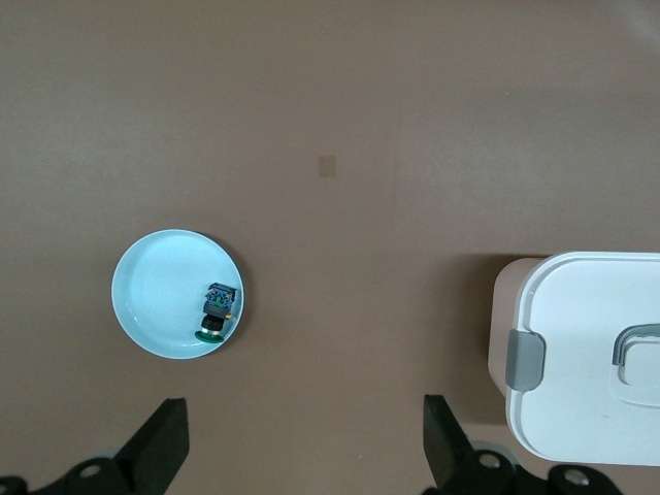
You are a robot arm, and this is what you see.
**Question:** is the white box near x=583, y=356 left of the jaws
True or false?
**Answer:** False

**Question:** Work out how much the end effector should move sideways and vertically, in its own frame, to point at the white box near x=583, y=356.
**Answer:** Right 28.0 centimeters and down 7.3 centimeters

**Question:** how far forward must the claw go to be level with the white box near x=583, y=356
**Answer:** Approx. 25.9 centimeters

